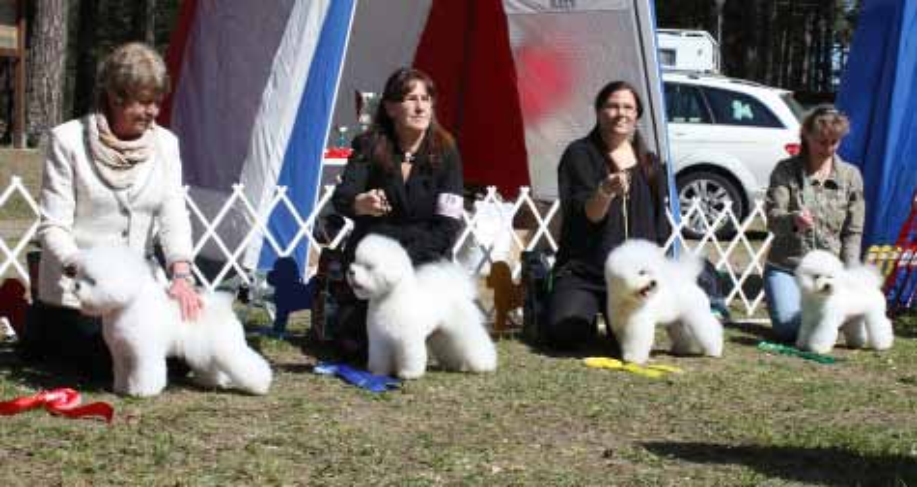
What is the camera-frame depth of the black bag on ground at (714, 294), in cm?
678.1
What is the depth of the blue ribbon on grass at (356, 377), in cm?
494.5
